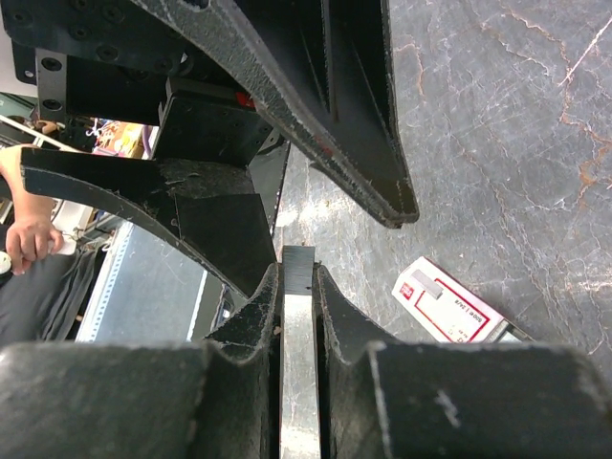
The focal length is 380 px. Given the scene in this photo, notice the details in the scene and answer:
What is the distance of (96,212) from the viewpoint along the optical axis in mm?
1019

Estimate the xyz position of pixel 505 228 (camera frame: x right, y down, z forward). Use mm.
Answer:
(136, -1, 251)

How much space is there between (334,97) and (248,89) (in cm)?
2.5

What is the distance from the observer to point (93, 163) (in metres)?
0.156

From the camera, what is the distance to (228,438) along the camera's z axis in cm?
4.7

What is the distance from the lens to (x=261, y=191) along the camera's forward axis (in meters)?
0.485

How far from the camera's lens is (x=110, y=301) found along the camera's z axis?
0.716 meters

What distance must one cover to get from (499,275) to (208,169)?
19.3cm

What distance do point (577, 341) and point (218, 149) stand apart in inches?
8.50

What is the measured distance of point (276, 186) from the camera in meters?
0.464

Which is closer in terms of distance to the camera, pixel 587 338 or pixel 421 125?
pixel 587 338

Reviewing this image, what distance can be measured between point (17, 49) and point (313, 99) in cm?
10.8

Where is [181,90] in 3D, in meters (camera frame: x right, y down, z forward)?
(-0.049, -0.055, 0.148)

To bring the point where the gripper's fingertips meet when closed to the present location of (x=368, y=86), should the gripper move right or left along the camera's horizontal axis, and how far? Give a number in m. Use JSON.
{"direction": "right", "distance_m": 0.023}

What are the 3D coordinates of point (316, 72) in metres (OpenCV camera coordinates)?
(0.003, -0.045, 0.107)

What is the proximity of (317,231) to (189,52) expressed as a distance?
25.5cm

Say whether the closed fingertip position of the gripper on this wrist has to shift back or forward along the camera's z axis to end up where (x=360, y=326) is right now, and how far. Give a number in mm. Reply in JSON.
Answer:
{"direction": "back", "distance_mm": 61}

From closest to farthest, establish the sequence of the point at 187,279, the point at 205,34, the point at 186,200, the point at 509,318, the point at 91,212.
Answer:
1. the point at 205,34
2. the point at 186,200
3. the point at 509,318
4. the point at 187,279
5. the point at 91,212

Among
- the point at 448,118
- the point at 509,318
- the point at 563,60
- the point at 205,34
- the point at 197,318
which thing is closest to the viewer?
the point at 205,34

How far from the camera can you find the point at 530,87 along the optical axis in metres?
0.277

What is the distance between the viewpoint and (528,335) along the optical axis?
215mm

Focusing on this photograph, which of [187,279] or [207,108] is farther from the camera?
[187,279]

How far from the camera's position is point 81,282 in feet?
3.419

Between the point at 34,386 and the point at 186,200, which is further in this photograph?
the point at 186,200

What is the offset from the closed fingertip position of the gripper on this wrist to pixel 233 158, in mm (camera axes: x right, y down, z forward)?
(-34, -55, 41)

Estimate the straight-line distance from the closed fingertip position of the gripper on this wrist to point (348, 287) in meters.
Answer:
0.185
